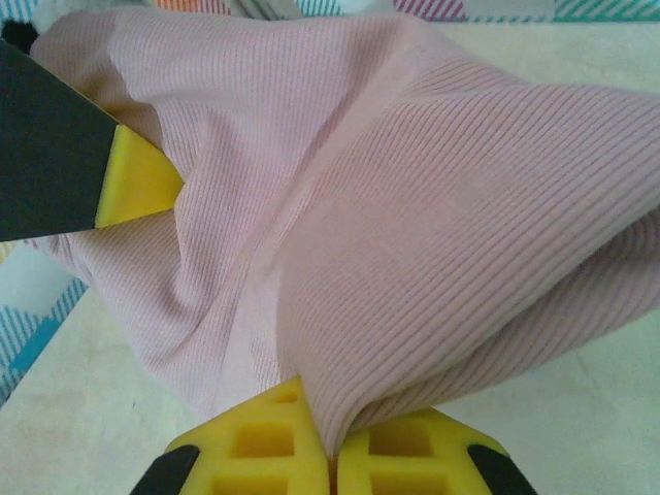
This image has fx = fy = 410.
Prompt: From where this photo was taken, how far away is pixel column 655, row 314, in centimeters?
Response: 22 centimeters

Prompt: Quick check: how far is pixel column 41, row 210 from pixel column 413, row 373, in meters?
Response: 0.12 meters

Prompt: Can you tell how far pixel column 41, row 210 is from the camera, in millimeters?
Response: 124 millimeters

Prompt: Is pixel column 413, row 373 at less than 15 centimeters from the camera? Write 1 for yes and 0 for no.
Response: 1

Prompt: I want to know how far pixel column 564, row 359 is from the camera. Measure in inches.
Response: 9 inches

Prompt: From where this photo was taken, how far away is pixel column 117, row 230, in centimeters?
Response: 16 centimeters

